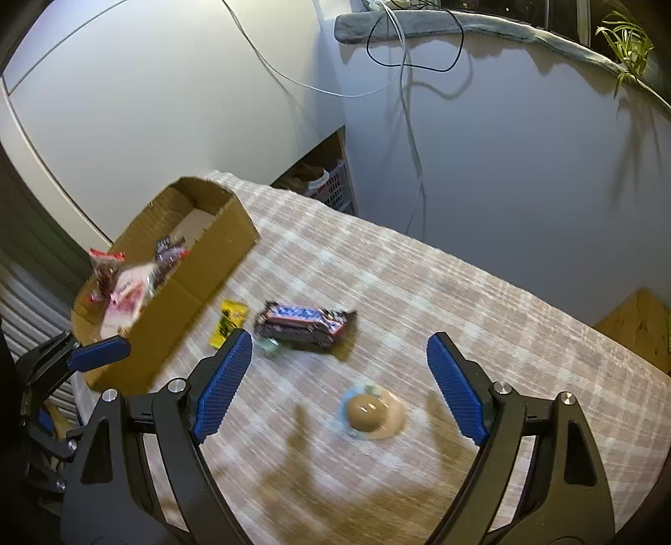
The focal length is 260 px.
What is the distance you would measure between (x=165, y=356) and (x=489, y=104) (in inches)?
25.47

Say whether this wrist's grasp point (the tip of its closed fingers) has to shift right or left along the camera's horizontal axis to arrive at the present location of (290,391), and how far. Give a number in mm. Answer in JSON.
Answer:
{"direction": "left", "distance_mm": 37}

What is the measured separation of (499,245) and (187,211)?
73.2 centimetres

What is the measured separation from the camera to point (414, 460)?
13.4cm

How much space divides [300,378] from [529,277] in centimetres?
73.0

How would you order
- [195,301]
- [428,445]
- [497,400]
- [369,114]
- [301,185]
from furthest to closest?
[301,185]
[369,114]
[195,301]
[428,445]
[497,400]

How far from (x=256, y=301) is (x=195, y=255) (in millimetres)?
72

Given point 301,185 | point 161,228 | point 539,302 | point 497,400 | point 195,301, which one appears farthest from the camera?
point 301,185

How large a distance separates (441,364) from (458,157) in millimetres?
567

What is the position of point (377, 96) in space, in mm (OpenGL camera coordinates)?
(97, 408, -525)

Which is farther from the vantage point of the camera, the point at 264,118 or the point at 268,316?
the point at 264,118

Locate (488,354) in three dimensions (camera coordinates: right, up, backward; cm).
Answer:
(11.4, -6.8, -16.3)

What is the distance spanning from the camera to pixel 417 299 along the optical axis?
202 mm

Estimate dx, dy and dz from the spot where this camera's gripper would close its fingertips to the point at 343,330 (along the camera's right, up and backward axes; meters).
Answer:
(0.003, -0.014, -0.063)

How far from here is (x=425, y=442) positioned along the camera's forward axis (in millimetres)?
140

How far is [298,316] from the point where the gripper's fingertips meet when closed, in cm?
6.9

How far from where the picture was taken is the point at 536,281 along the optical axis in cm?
59.7

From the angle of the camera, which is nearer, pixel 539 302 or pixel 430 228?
pixel 539 302

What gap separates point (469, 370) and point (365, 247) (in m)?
0.173

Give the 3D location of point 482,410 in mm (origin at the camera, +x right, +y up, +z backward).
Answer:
(44, -44, -61)

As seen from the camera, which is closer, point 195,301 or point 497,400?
point 497,400

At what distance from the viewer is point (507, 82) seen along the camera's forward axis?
0.308m

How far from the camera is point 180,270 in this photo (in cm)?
19.8

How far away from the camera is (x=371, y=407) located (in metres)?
0.151

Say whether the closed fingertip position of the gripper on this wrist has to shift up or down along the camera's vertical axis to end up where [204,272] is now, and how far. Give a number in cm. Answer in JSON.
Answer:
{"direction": "up", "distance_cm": 2.9}

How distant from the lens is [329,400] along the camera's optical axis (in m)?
0.172

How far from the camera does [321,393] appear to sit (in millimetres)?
177
